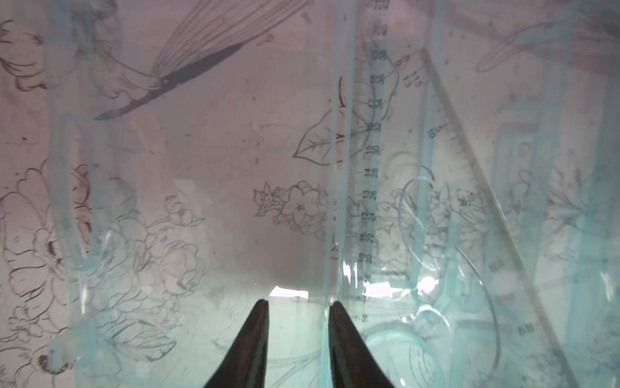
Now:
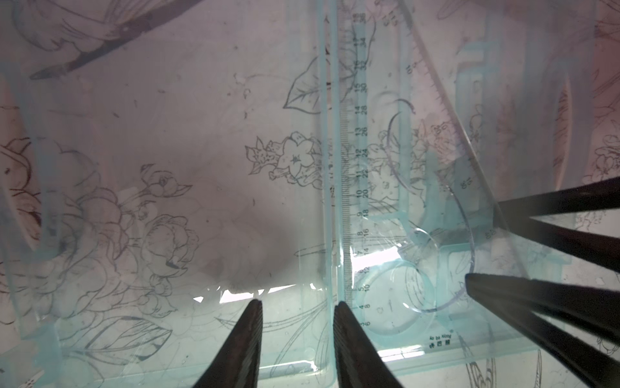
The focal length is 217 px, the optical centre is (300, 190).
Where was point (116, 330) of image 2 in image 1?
[134, 330]
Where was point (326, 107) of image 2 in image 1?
[336, 159]
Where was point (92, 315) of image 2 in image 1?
[118, 312]
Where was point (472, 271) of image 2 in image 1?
[497, 363]
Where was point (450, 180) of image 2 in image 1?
[476, 254]
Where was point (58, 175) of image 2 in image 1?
[106, 196]
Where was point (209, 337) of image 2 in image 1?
[205, 357]
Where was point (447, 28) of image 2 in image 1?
[489, 82]
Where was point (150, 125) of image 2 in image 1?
[176, 163]
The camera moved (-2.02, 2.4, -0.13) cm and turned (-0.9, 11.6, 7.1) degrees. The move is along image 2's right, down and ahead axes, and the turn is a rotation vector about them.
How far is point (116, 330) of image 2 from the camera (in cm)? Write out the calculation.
Match in image 1: (134, 330)
Lens distortion: small, but non-square pixels can throw off triangulation
Depth by eye ≈ 11.6 cm
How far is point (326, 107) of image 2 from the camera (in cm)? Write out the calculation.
Match in image 1: (336, 159)
Lens distortion: small
Corrected for the turn = (336, 159) rotated by (0.9, -11.6, -7.1) degrees = (288, 154)
Shift in y = 154 - 107 = 47 px
Pixels from centre = 154 - 190 = -36 px
Depth = (focal length * move down - pixels from centre * move ahead) / shift = (217 * 2.4 - (-36) * (-0.13)) / 47 = (520.8 - 4.68) / 47 = 516.12 / 47 = 11.0 cm
